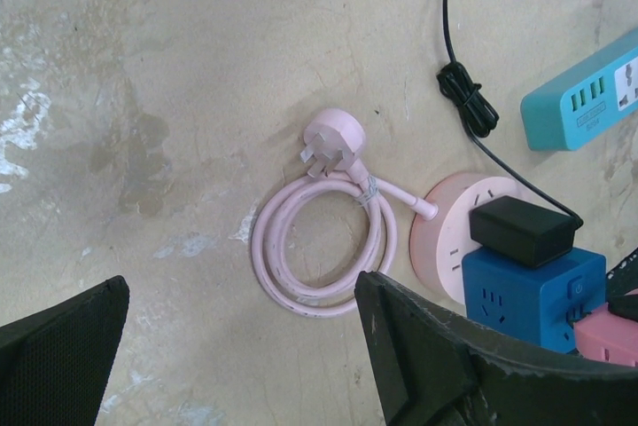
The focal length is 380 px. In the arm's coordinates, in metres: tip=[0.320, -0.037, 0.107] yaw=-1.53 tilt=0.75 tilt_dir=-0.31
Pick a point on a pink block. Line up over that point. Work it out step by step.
Pink block: at (606, 332)
Spot straight below the gripper: (208, 233)
Error right in the picture ≈ 0.191 m
Error up in the picture ≈ -0.043 m
Picture right, in the arm's axes = (cos(yaw), sin(yaw)) = (cos(-1.53), sin(-1.53)) = (0.041, -0.999)
Picture up, in the arm's axes = (-sin(yaw), cos(yaw)) = (0.999, 0.041)
Move = error right × picture right + error up × picture up = 0.191 × (0.041, -0.999) + (-0.043) × (0.999, 0.041) = (-0.035, -0.193) m
Goal = tip + move = (0.320, -0.037) + (-0.035, -0.193) = (0.285, -0.230) m
Distance to move = √((-0.035)² + (-0.193)²) = 0.196 m
Lined up already (within 0.02 m)? 0.196 ≥ 0.02, so no
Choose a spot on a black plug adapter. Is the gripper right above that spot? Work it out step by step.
Black plug adapter: at (525, 231)
Spot straight below the gripper: (208, 233)
Error right in the picture ≈ 0.184 m
Error up in the picture ≈ 0.003 m
Picture right, in the arm's axes = (cos(yaw), sin(yaw)) = (cos(-1.53), sin(-1.53)) = (0.041, -0.999)
Picture up, in the arm's axes = (-sin(yaw), cos(yaw)) = (0.999, 0.041)
Move = error right × picture right + error up × picture up = 0.184 × (0.041, -0.999) + 0.003 × (0.999, 0.041) = (0.011, -0.184) m
Goal = tip + move = (0.320, -0.037) + (0.011, -0.184) = (0.331, -0.221) m
Distance to move = √(0.011² + (-0.184)²) = 0.184 m
Lined up (within 0.02 m)? 0.184 ≥ 0.02, so no
